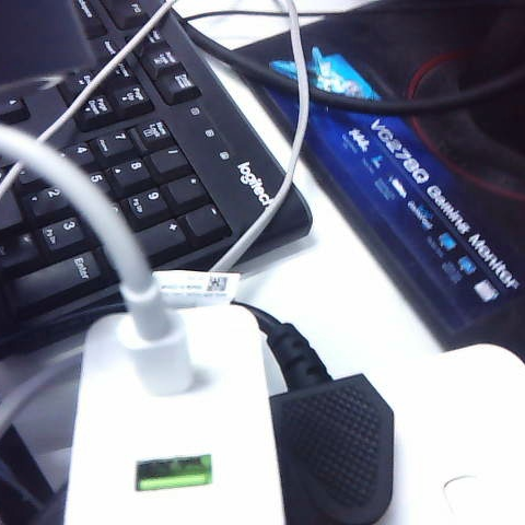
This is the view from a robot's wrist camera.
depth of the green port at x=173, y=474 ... 8cm
